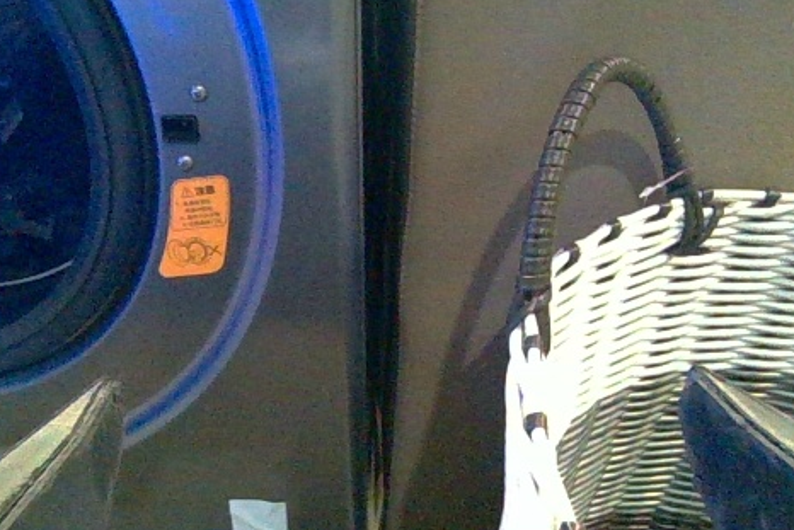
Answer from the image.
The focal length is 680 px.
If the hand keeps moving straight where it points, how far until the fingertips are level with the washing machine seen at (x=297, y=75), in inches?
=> 9.0
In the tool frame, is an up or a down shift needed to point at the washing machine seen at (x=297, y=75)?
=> down
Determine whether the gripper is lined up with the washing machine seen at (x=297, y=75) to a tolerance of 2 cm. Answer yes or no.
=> no
